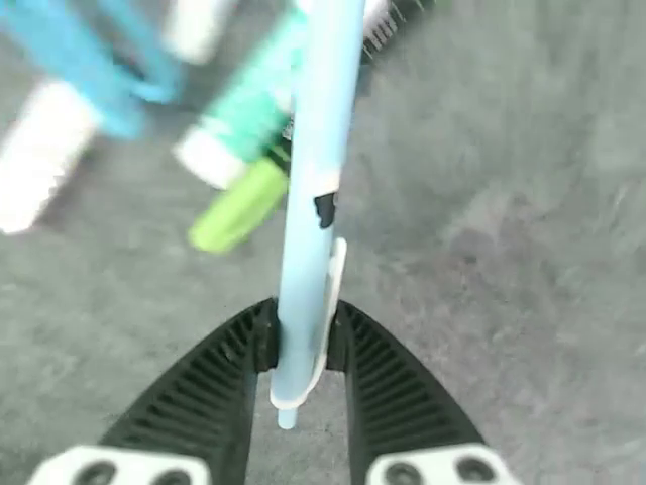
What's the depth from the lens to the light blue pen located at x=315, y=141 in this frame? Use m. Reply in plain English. From the lens, the light blue pen located at x=315, y=141 is about 0.101 m away.
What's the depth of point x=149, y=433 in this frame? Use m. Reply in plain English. From the lens, point x=149, y=433 is about 0.081 m away.
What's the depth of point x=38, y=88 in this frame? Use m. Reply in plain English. From the lens, point x=38, y=88 is about 0.154 m away.
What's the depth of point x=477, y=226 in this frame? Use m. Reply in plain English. From the lens, point x=477, y=226 is about 0.176 m away.
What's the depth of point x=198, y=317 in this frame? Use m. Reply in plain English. From the lens, point x=198, y=317 is about 0.179 m away.
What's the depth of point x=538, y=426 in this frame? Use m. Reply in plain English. From the lens, point x=538, y=426 is about 0.202 m away.
